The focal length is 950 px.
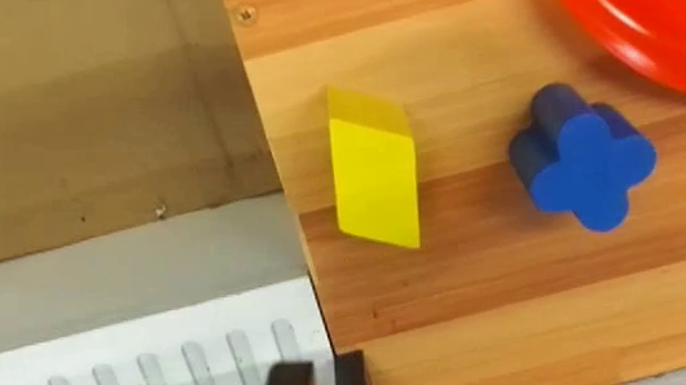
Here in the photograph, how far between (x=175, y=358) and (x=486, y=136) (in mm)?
157

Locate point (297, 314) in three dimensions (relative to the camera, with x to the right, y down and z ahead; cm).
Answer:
(-1.8, 4.9, 37.8)

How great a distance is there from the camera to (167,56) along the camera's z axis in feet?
1.406

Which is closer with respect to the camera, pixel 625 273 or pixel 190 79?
pixel 625 273

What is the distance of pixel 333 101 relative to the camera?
318 millimetres

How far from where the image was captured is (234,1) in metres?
0.327

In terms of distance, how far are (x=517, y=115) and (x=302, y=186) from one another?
0.082 metres

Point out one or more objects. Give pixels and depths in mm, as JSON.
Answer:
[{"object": "blue flower-shaped block", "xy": [584, 160], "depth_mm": 305}, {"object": "yellow block", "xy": [377, 177], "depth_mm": 305}]

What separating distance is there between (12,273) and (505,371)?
23.7 cm

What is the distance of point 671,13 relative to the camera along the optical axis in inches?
12.93

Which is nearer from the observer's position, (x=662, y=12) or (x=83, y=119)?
(x=662, y=12)

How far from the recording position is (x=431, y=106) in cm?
34.0

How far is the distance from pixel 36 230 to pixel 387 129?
0.230 metres

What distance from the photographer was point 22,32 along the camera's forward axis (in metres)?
0.426

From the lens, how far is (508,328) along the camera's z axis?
0.374m

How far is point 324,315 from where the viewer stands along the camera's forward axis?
0.375 meters

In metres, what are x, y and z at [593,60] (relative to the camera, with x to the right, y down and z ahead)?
(0.088, -0.047, 0.336)
